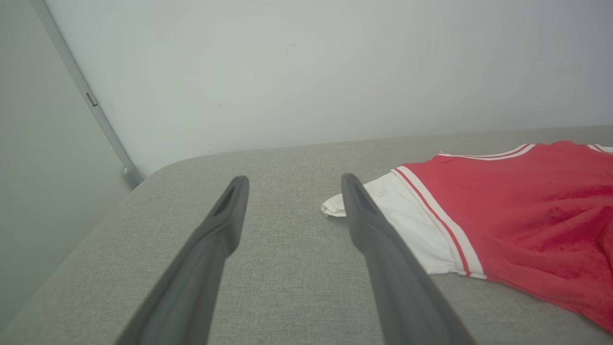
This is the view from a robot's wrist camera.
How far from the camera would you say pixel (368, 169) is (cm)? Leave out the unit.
33.6
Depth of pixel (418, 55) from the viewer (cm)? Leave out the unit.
51.1
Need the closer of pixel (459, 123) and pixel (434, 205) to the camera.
pixel (434, 205)
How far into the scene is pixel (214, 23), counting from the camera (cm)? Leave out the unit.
49.4
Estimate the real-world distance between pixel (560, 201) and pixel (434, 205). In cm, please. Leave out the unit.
12.6
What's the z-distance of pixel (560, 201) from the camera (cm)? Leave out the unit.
22.6
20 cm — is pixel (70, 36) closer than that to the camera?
no
